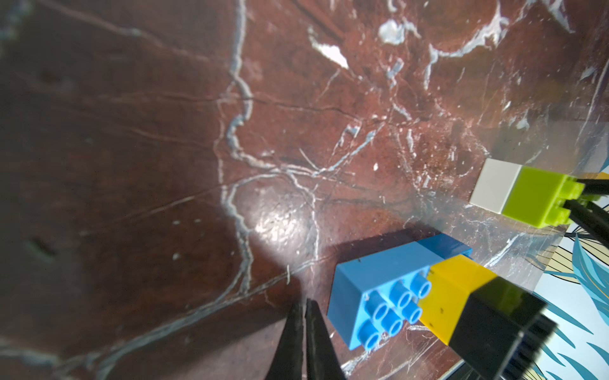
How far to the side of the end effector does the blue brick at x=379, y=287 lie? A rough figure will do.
The left/right gap between the gripper fingers and the blue brick at x=379, y=287 measures 33 mm right.
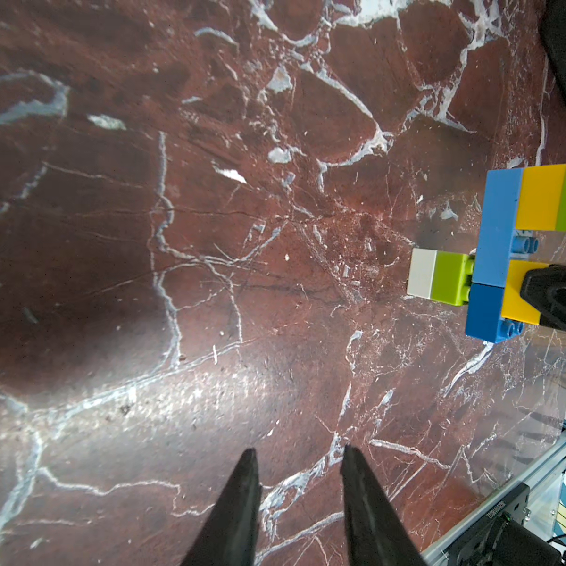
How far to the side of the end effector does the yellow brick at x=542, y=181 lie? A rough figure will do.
The left/right gap between the gripper fingers and the yellow brick at x=542, y=181 measures 136 mm right.
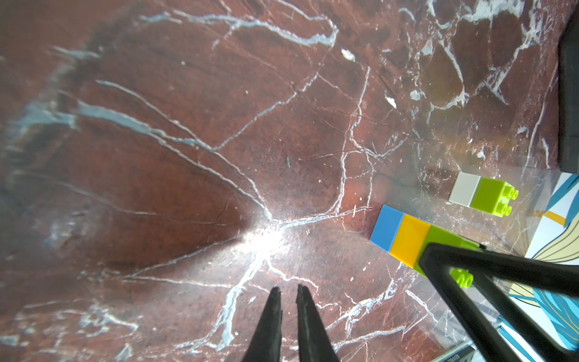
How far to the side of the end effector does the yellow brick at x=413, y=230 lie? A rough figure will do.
The left/right gap between the gripper fingers and the yellow brick at x=413, y=230 measures 92 mm right.
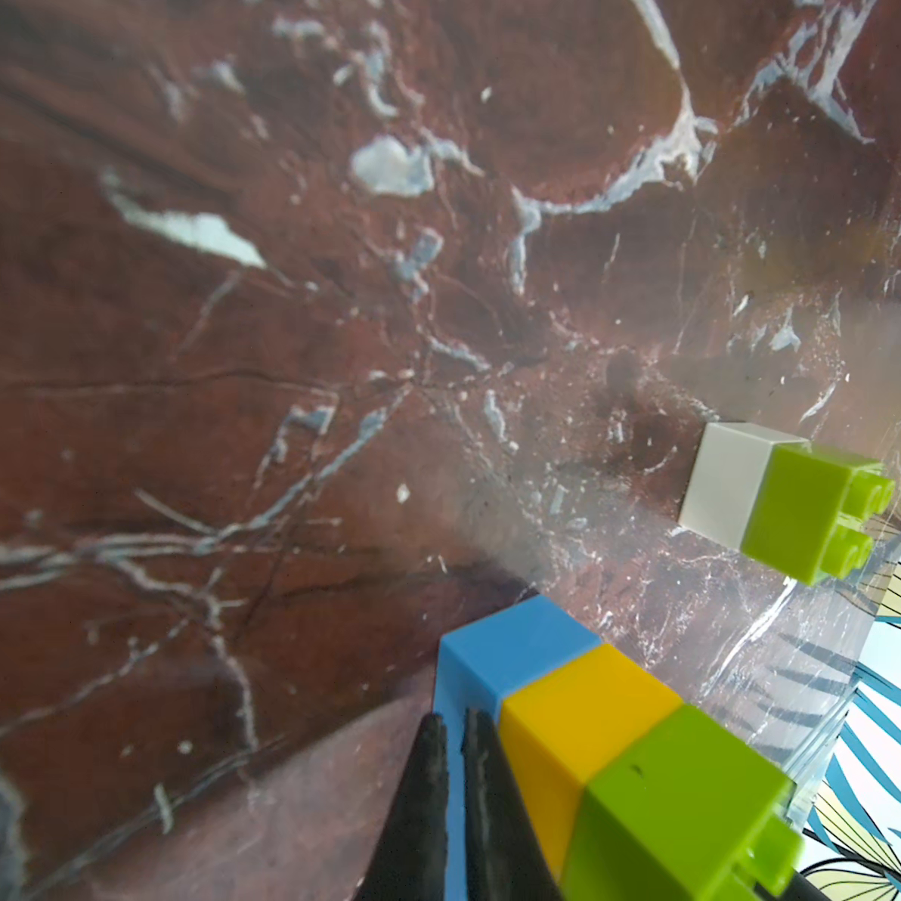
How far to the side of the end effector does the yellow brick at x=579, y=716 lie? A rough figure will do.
The left/right gap between the gripper fingers and the yellow brick measures 24 mm right.
